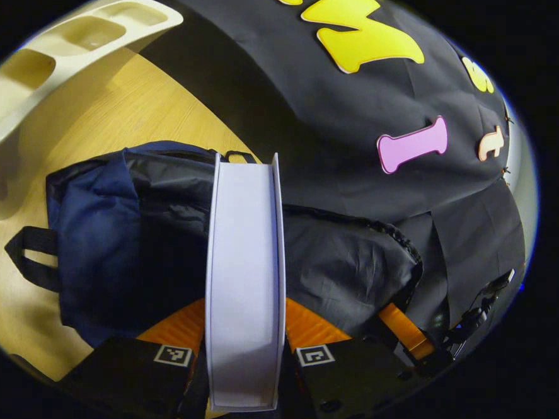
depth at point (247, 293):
9.7 centimeters.
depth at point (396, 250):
20.4 centimeters.
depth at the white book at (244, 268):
10.4 centimeters.
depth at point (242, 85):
35.5 centimeters.
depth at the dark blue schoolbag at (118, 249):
14.0 centimeters.
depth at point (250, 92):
37.6 centimeters.
